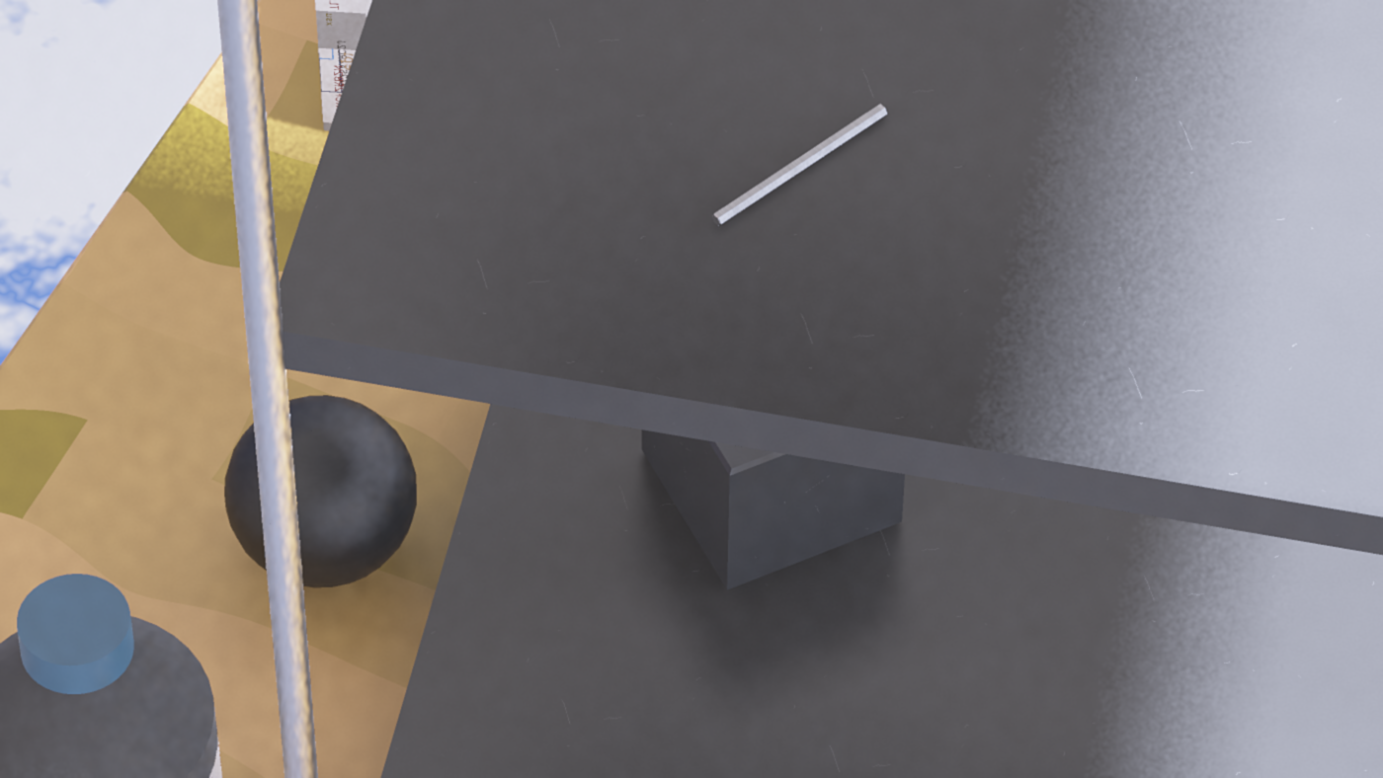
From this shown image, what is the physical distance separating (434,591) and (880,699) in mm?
140

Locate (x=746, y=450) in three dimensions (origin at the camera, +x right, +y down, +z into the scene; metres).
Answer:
(0.016, 0.018, 1.605)

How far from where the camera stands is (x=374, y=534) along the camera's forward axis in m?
1.630

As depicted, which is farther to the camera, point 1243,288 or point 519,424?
point 519,424

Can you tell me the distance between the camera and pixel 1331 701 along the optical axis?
162.2 centimetres

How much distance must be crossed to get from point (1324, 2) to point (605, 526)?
0.349 m

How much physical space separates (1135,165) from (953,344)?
0.072 metres

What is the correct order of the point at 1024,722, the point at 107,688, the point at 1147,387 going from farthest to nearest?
the point at 1024,722
the point at 107,688
the point at 1147,387

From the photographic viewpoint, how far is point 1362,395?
131.9 cm

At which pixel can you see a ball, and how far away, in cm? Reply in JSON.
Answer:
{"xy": [332, 490], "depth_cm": 162.1}

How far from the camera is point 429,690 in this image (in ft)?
5.322

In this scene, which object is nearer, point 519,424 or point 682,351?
point 682,351

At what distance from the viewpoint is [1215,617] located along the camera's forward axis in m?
1.641

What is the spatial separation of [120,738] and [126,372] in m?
0.246

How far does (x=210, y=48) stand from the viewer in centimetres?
280.2

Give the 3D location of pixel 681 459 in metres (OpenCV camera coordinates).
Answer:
(-0.003, 0.021, 1.641)

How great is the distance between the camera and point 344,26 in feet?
5.685

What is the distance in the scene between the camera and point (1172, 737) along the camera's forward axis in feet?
5.296
